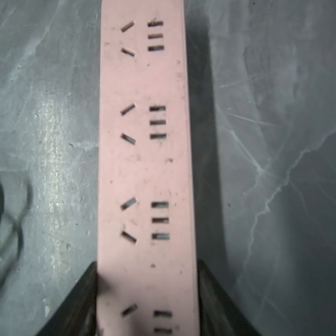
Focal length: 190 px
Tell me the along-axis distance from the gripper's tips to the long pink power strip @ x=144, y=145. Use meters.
Around 0.018 m to go.
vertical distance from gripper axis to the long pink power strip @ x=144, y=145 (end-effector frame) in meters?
0.056 m up in the wrist view.
